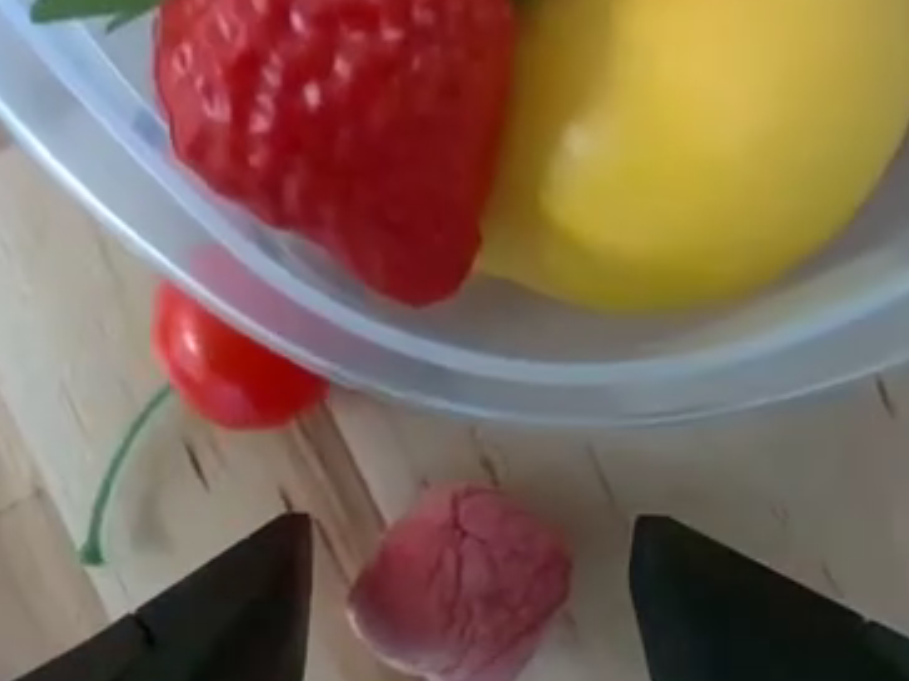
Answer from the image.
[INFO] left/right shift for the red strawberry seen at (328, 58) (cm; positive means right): -1.7
